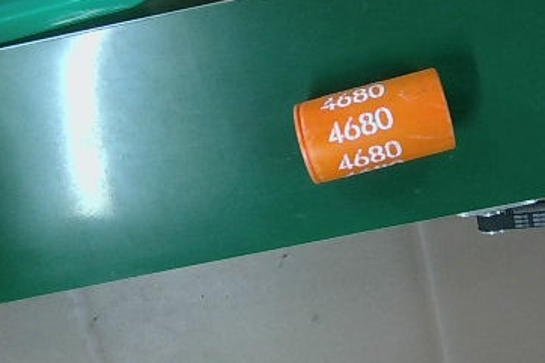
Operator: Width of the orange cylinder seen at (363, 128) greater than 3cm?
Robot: yes
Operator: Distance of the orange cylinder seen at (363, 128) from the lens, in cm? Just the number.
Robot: 36.0
